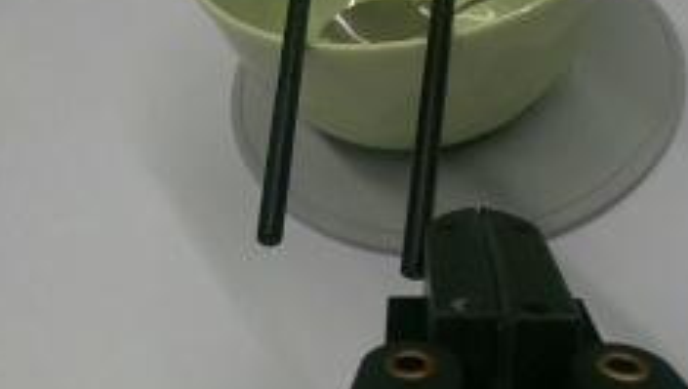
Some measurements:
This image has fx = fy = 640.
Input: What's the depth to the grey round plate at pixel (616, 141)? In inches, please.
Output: Approximately 7.6in.
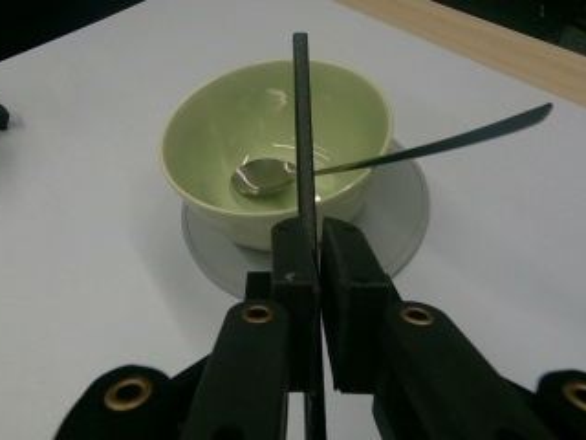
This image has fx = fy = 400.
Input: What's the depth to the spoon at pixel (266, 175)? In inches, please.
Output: Approximately 10.1in.
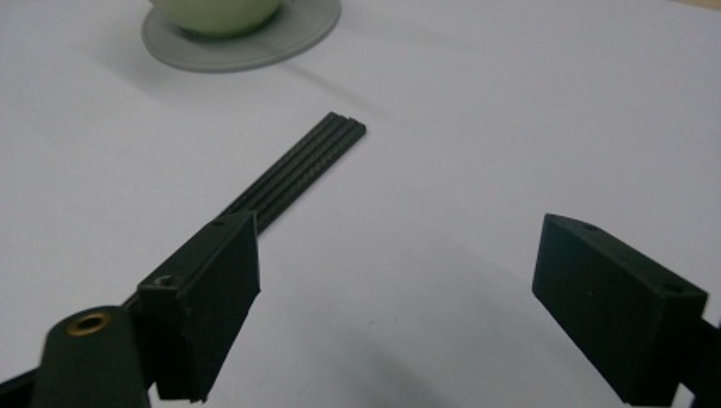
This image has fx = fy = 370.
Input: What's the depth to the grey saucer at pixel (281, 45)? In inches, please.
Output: Approximately 10.7in.
